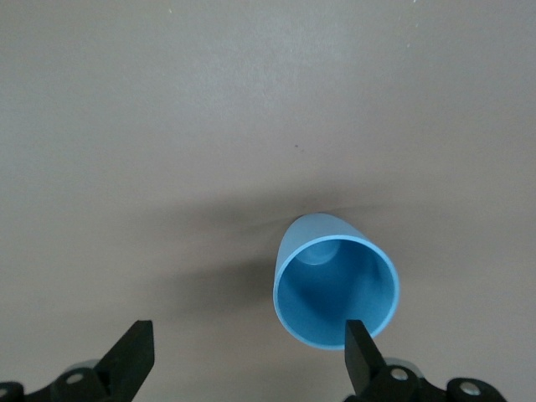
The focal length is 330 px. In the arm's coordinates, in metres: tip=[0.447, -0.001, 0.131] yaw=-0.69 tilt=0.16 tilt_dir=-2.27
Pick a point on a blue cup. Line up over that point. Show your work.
Blue cup: at (336, 278)
Spot straight below the gripper: (259, 237)
Error right in the picture ≈ 0.067 m
Error up in the picture ≈ -0.031 m
Picture right, in the arm's axes = (cos(yaw), sin(yaw)) = (cos(-0.69), sin(-0.69)) = (0.771, -0.637)
Picture up, in the arm's axes = (-sin(yaw), cos(yaw)) = (0.637, 0.771)
Move = error right × picture right + error up × picture up = 0.067 × (0.771, -0.637) + (-0.031) × (0.637, 0.771) = (0.032, -0.067) m
Target = tip + move = (0.447, -0.001) + (0.032, -0.067) = (0.479, -0.068) m
Distance to move = √(0.032² + (-0.067)²) = 0.074 m
Lined up already (within 0.02 m)? 0.074 ≥ 0.02, so no
